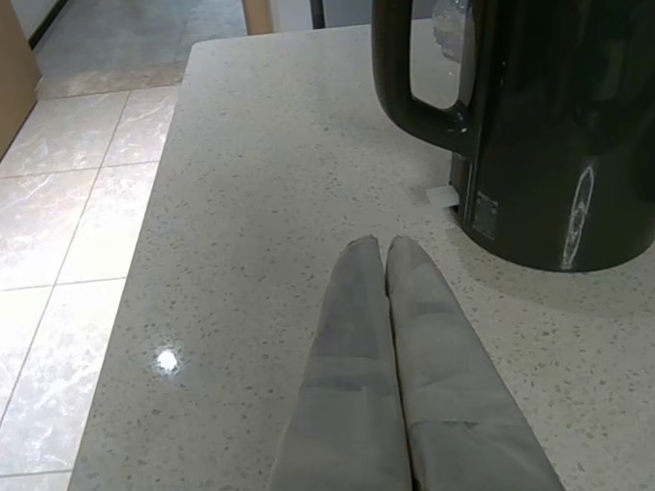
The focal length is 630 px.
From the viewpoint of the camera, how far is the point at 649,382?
0.338 metres

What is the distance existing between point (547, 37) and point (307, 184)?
23.3cm

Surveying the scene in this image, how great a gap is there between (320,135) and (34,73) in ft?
9.733

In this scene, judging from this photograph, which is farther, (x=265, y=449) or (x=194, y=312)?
(x=194, y=312)

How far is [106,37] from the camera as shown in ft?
11.956

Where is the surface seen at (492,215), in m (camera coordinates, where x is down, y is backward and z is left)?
(-0.019, -0.413, -0.107)

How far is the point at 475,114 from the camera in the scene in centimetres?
38.4

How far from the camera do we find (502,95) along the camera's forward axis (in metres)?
0.362

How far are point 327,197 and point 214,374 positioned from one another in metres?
0.186

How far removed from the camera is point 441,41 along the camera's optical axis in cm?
69.0

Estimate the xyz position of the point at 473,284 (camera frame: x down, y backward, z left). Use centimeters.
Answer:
(2.6, -41.0, -9.5)

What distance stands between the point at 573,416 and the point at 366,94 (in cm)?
39.7

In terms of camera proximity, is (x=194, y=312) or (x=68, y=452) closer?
(x=194, y=312)

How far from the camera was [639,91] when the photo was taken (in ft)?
1.104

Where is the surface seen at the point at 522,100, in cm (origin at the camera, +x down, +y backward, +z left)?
(-7.9, -35.4, -10.7)

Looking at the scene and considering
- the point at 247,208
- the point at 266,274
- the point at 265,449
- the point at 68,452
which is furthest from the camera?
the point at 68,452

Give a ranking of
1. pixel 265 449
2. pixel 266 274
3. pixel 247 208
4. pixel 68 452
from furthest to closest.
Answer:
pixel 68 452 → pixel 247 208 → pixel 266 274 → pixel 265 449

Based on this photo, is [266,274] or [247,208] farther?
[247,208]

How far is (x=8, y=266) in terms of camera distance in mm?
1946

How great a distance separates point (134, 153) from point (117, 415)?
2303mm

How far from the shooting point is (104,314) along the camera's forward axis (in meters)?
1.723

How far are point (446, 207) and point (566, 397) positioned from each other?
7.25 inches

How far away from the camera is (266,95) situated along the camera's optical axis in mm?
645
